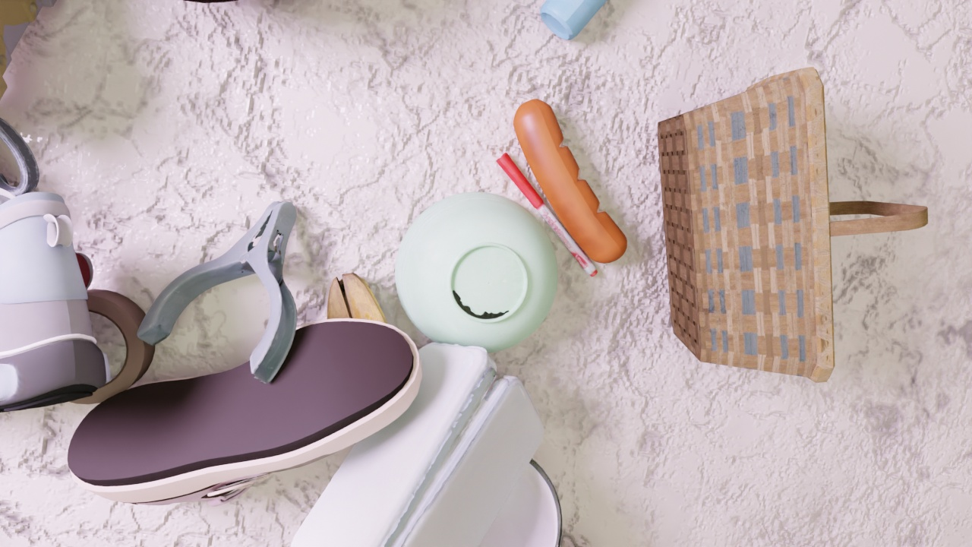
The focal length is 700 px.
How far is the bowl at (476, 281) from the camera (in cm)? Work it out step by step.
Edge pixels: (394, 272), (558, 272)
Actual span ≈ 14.2 cm
Apparent span = 558 - 394 = 164 px
Depth = focal length × actual span / apparent span = 700 × 14.2 / 164 = 60.6 cm
